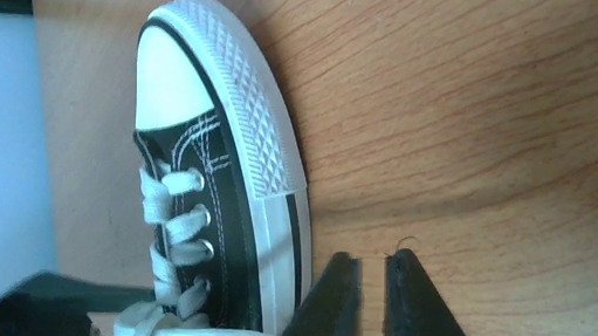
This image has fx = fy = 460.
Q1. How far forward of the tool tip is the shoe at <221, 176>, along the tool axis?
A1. 7.1 cm or so.

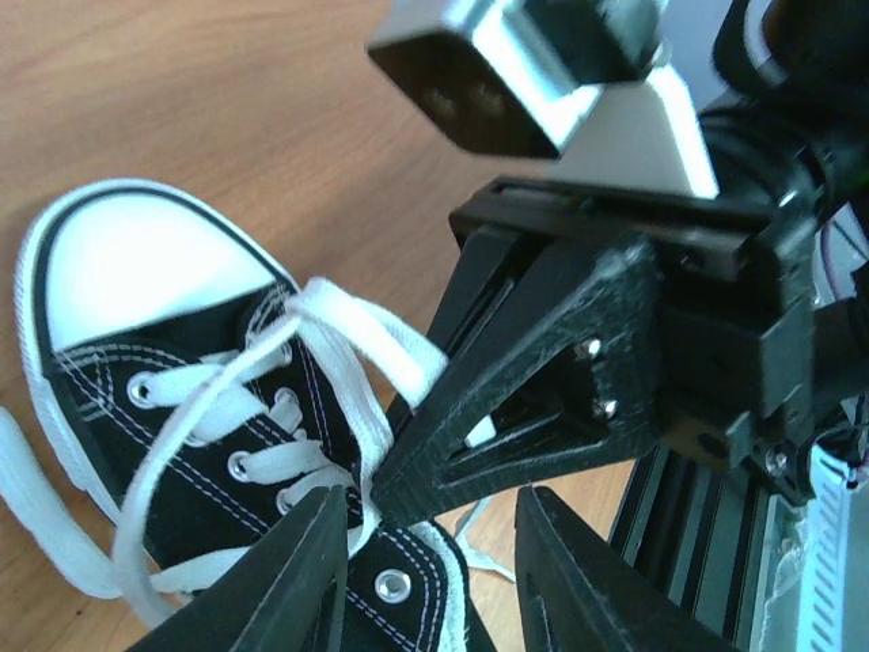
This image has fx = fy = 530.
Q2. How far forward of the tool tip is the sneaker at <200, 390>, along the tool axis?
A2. 2.5 cm or so.

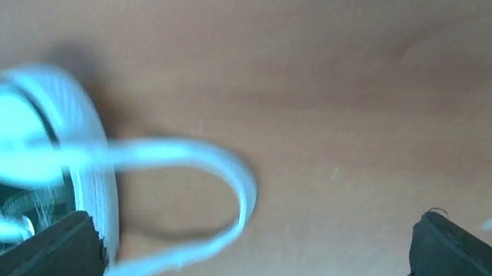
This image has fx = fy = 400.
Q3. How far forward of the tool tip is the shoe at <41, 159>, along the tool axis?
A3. 8.4 cm or so.

